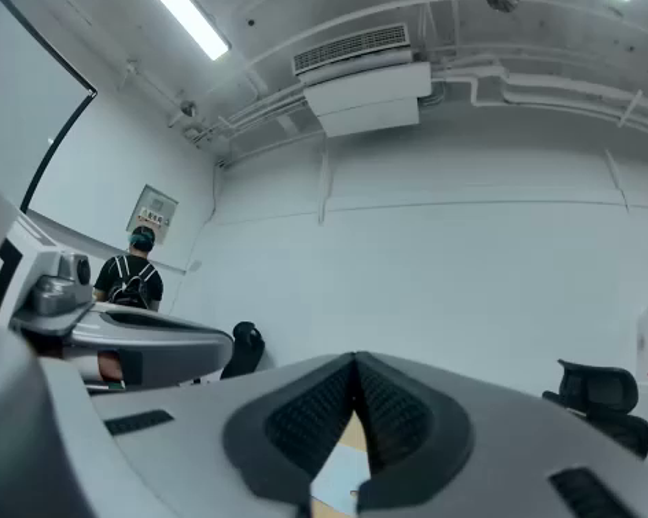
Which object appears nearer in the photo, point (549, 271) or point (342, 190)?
point (549, 271)

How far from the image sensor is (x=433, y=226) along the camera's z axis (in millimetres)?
1329

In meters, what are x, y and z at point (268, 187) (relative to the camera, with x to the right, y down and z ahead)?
(-0.626, -0.776, 2.207)

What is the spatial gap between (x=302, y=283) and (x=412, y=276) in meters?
0.85

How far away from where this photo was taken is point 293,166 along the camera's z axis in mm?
2139

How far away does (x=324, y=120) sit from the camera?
1589mm

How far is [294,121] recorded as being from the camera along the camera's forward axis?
2043 mm

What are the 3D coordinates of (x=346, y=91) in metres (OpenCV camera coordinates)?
(0.130, -1.270, 1.293)

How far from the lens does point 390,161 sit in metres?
1.64

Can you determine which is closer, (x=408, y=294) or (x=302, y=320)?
(x=408, y=294)

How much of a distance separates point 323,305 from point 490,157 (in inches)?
71.30

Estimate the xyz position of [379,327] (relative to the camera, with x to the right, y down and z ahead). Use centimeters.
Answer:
(36.4, 46.6, 132.3)

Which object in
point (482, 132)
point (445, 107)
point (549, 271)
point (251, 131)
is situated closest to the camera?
point (549, 271)

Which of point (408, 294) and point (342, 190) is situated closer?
point (408, 294)

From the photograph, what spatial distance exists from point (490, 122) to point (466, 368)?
2069mm

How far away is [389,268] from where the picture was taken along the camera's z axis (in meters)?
1.40

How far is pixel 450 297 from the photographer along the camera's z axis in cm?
116.1

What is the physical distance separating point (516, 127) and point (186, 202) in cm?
360.7

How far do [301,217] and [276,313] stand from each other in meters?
0.86

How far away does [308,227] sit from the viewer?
180.9cm

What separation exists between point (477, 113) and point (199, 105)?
2.81 m

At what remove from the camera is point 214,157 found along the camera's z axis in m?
2.52

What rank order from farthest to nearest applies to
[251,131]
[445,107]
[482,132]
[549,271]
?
[251,131]
[445,107]
[482,132]
[549,271]
